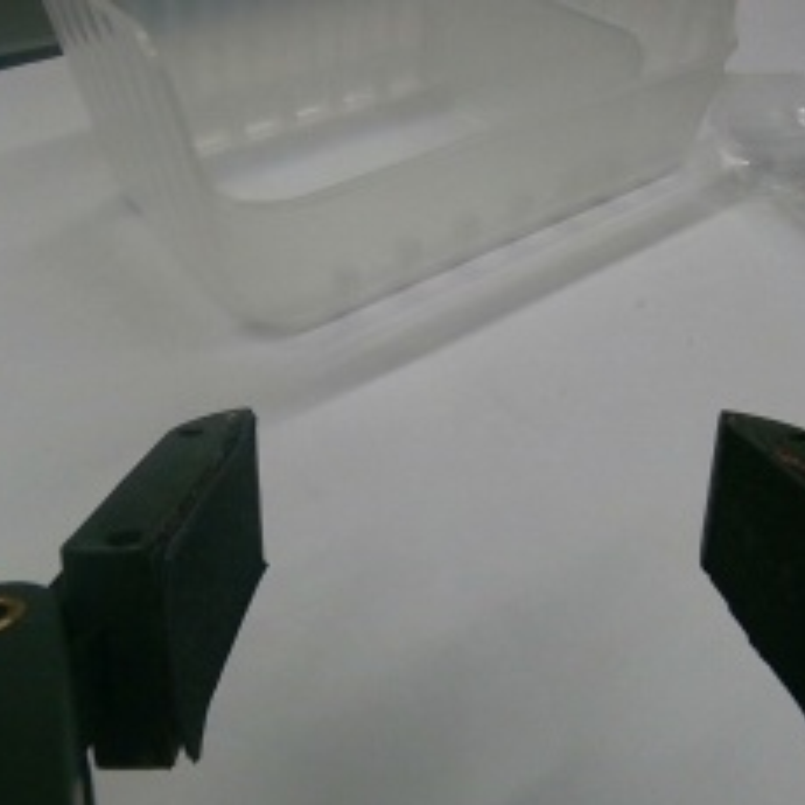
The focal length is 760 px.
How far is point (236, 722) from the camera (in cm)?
16.3
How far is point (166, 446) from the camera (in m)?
0.09
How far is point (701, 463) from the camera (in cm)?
21.4
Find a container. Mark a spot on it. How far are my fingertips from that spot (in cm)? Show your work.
Where the fingertips would meet: pixel (478, 471), depth ≈ 11.4 cm
Container: pixel (348, 138), depth ≈ 34.1 cm
Ahead = object depth - fingertip depth = 34.1 - 11.4 = 22.7 cm
Right of the fingertips ≈ -3.9 cm
Down from the fingertips ≈ -13.4 cm
Total distance = √(ahead² + right² + down²) = √(22.7² + (-3.9)² + (-13.4)²) = 26.6 cm
